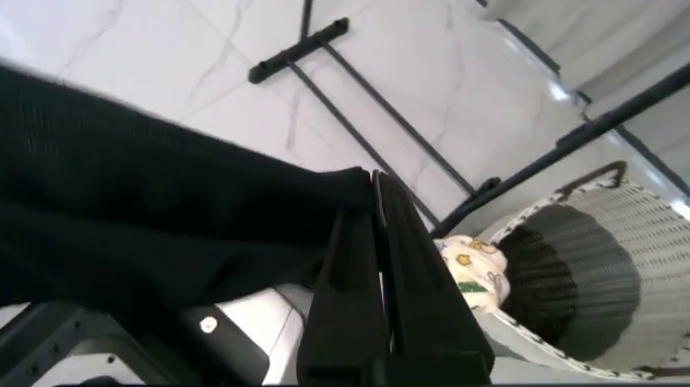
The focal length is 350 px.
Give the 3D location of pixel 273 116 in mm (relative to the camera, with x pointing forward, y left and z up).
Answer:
(1053, 215, 232)

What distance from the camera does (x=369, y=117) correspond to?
112.7 cm

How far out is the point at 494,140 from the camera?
1210 millimetres

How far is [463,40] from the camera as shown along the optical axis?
4.337 feet

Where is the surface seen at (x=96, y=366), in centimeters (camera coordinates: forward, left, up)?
(38.3, 27.5, -19.3)

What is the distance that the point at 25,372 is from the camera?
37.6cm

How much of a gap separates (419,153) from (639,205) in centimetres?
57.0

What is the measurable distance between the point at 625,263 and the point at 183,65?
1274 mm

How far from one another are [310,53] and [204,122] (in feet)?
1.359

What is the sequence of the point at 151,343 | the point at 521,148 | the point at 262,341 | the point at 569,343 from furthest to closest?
the point at 521,148
the point at 569,343
the point at 262,341
the point at 151,343

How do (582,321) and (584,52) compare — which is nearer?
(582,321)

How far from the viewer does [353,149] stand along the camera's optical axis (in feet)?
3.530

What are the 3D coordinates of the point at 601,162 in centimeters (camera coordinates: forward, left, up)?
(128.6, -93.4, 11.2)

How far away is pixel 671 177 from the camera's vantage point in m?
1.310

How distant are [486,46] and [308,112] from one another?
0.763 metres

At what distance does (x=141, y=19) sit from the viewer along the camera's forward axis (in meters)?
1.055

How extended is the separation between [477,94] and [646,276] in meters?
0.745

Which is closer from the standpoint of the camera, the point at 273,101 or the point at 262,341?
the point at 262,341

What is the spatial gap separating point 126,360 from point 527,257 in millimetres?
972

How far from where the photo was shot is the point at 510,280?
1.040 m

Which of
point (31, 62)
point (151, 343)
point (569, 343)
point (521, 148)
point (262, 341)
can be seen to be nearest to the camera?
point (151, 343)

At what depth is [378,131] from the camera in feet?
3.669

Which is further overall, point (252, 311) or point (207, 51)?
point (207, 51)
